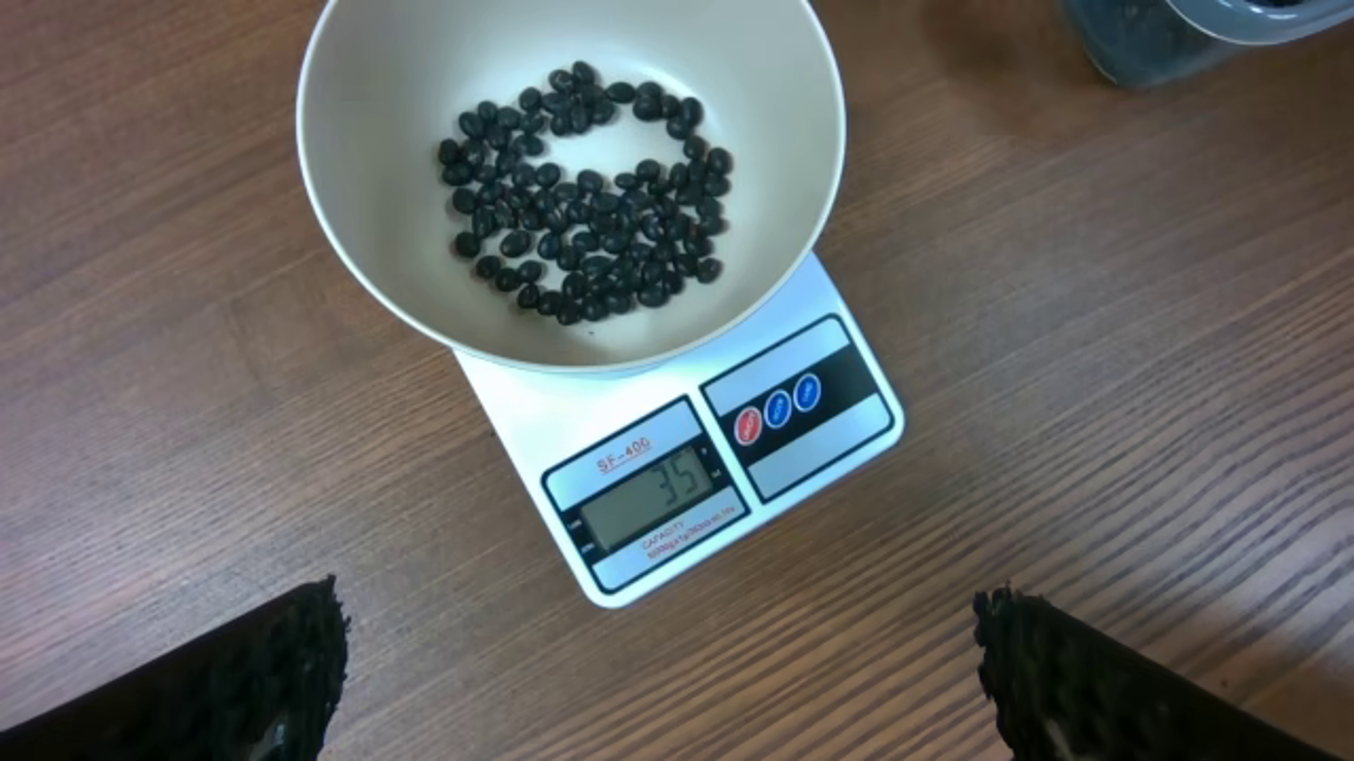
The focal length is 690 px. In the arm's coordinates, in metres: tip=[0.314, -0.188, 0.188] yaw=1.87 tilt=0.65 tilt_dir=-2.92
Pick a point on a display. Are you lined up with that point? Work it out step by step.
Display: pixel (661, 491)
Going straight down, the gripper lands at: (649, 551)
Error right in the picture ≈ 0.004 m
Error up in the picture ≈ 0.024 m
Picture right, in the arm's axes = (cos(yaw), sin(yaw)) = (cos(1.87), sin(1.87)) = (-0.295, 0.956)
Picture up, in the arm's axes = (-sin(yaw), cos(yaw)) = (-0.956, -0.295)
Move = error right × picture right + error up × picture up = 0.004 × (-0.295, 0.956) + 0.024 × (-0.956, -0.295) = (-0.024, -0.003) m
New position = tip + move = (0.314, -0.188) + (-0.024, -0.003) = (0.290, -0.191) m
Distance to move = √((-0.024)² + (-0.003)²) = 0.024 m
Lined up (within 0.02 m)? 0.024 ≥ 0.02, so no
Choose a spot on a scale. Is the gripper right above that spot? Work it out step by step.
Scale: pixel (699, 476)
Going straight down, the gripper lands at: (649, 551)
Error right in the picture ≈ 0.020 m
Error up in the picture ≈ 0.030 m
Picture right, in the arm's axes = (cos(yaw), sin(yaw)) = (cos(1.87), sin(1.87)) = (-0.295, 0.956)
Picture up, in the arm's axes = (-sin(yaw), cos(yaw)) = (-0.956, -0.295)
Move = error right × picture right + error up × picture up = 0.020 × (-0.295, 0.956) + 0.030 × (-0.956, -0.295) = (-0.035, 0.010) m
New position = tip + move = (0.314, -0.188) + (-0.035, 0.010) = (0.279, -0.178) m
Distance to move = √((-0.035)² + 0.010²) = 0.036 m
Lined up (within 0.02 m)? 0.036 ≥ 0.02, so no
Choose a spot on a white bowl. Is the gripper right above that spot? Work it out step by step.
White bowl: pixel (383, 191)
Going straight down, the gripper lands at: (649, 551)
Error right in the picture ≈ -0.097 m
Error up in the picture ≈ 0.126 m
Picture right, in the arm's axes = (cos(yaw), sin(yaw)) = (cos(1.87), sin(1.87)) = (-0.295, 0.956)
Picture up, in the arm's axes = (-sin(yaw), cos(yaw)) = (-0.956, -0.295)
Move = error right × picture right + error up × picture up = -0.097 × (-0.295, 0.956) + 0.126 × (-0.956, -0.295) = (-0.092, -0.130) m
New position = tip + move = (0.314, -0.188) + (-0.092, -0.130) = (0.222, -0.318) m
Distance to move = √((-0.092)² + (-0.130)²) = 0.159 m
Lined up (within 0.02 m)? 0.159 ≥ 0.02, so no
